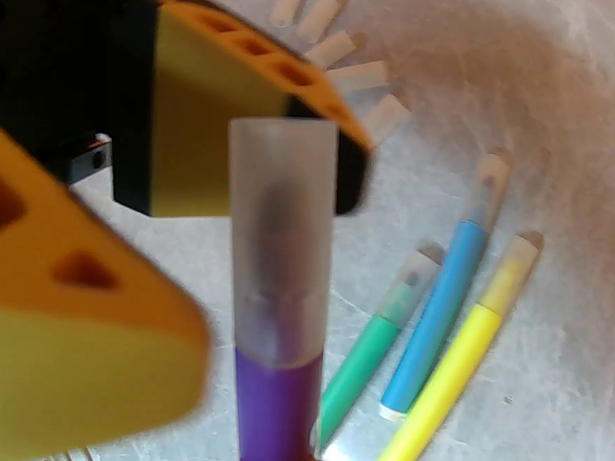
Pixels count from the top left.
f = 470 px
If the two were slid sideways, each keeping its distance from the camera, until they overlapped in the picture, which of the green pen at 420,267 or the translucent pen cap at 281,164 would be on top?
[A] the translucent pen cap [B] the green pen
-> [A] the translucent pen cap
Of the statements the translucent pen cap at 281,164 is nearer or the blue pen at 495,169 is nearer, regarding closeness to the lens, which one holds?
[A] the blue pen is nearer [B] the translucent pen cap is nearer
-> [B] the translucent pen cap is nearer
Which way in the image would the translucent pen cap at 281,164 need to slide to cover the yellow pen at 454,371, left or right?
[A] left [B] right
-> [B] right
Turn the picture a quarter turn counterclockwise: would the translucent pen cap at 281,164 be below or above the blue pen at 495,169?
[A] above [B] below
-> [B] below
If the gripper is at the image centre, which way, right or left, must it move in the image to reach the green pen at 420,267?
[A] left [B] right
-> [B] right
